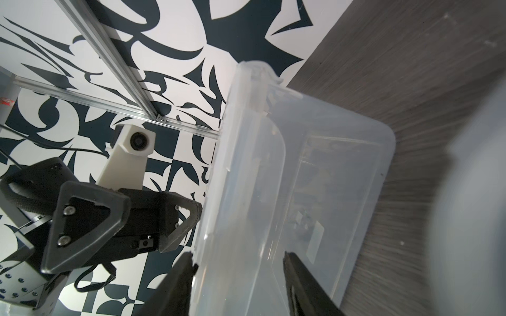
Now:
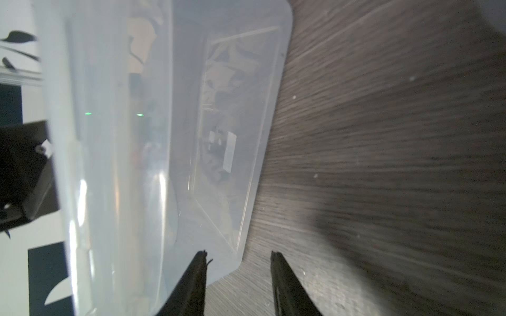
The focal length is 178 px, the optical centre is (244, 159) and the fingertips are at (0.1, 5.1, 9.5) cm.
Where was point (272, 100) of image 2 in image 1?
[367, 213]
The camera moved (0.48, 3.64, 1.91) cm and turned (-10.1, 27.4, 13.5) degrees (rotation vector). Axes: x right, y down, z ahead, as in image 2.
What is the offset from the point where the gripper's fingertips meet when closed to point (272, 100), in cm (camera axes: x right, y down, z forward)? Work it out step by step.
Match in image 1: (367, 213)
Lens distortion: small, but non-square pixels can throw off triangulation
Depth ≈ 12.4 cm
Right of the camera ≈ 2.0 cm
Down from the camera ≈ -3.8 cm
Offset = (right, down, depth) − fingertips = (2.0, -3.8, 12.4) − (0.1, 5.1, 9.5) = (1.9, -8.9, 2.9) cm
If I closed now, would that point be between the fingertips? no
